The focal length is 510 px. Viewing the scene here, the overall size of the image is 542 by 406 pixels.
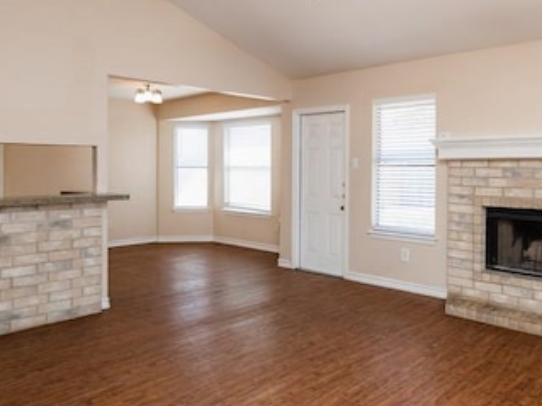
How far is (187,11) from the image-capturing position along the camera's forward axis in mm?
5556

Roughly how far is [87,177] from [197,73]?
1.66 metres

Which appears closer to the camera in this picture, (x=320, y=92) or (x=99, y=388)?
(x=99, y=388)

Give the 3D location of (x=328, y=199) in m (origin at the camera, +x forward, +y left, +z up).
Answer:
(6.54, -0.77, 0.05)

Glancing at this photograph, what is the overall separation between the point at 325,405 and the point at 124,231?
22.3 ft

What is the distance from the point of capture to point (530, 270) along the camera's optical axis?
4.59 metres

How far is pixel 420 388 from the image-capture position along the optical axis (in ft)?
10.5

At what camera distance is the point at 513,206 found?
4.58m

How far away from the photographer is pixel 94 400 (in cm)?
321

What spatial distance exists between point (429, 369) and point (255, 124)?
19.5 ft

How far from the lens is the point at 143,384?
3.40m

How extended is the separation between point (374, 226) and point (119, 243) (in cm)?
492

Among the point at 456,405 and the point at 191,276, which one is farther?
the point at 191,276

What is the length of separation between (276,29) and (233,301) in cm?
293

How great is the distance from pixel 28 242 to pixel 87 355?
1.30m

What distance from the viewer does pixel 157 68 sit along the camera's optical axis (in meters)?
5.39

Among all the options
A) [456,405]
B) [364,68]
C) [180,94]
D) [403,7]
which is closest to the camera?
[456,405]

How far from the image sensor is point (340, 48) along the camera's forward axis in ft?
18.2

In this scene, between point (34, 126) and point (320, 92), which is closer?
point (34, 126)

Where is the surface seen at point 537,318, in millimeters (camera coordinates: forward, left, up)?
(4267, -2327, -1000)

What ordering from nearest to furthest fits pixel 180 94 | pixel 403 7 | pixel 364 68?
pixel 403 7, pixel 364 68, pixel 180 94

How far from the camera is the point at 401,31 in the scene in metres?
4.89

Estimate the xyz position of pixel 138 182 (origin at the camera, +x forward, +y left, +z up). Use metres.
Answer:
(9.24, 2.29, 0.38)
